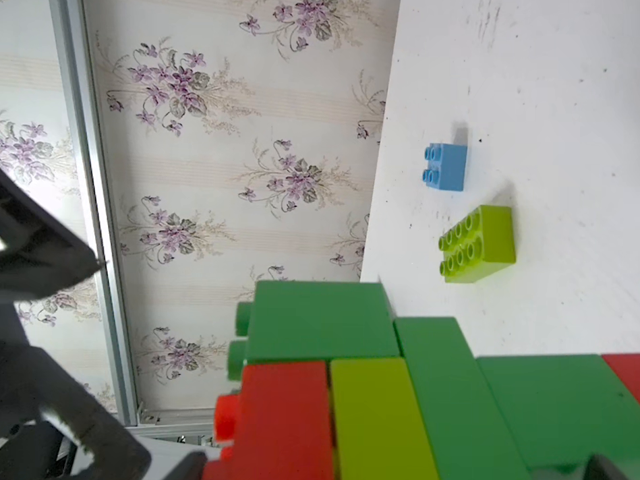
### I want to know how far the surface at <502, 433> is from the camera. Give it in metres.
0.089 metres

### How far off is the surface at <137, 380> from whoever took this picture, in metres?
0.897 metres

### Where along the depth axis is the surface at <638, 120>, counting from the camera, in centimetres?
14.6 centimetres

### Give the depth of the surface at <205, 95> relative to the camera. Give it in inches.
25.6 inches

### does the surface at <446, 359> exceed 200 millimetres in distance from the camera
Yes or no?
No

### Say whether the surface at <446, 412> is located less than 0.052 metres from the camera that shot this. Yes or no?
No

